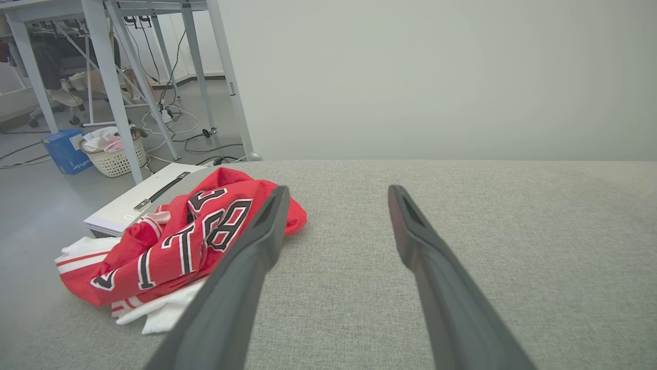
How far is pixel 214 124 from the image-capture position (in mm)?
1746

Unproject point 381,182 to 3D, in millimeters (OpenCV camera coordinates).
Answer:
(83, 9, 390)

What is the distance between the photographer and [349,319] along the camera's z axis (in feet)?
0.723

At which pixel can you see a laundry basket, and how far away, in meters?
(115, 154), 1.135 meters

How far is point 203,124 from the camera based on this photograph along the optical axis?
1734mm

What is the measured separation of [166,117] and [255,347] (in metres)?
2.022

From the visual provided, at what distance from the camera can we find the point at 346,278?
253mm

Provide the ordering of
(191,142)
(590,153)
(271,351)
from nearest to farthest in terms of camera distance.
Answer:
(271,351), (590,153), (191,142)

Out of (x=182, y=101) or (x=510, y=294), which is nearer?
(x=510, y=294)

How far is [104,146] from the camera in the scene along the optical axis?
111.4cm

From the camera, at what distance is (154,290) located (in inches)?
8.82

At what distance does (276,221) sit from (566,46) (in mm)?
719

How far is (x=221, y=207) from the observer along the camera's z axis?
235 mm

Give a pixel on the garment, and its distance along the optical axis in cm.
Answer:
(175, 241), 21.1 cm

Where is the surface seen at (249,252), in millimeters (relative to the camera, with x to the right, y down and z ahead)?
(-22, 22, 72)

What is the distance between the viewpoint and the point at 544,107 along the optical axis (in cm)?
57.1

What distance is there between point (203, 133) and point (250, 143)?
3.246ft

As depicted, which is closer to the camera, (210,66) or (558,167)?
(558,167)

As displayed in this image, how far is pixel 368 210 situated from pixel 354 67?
0.396 metres
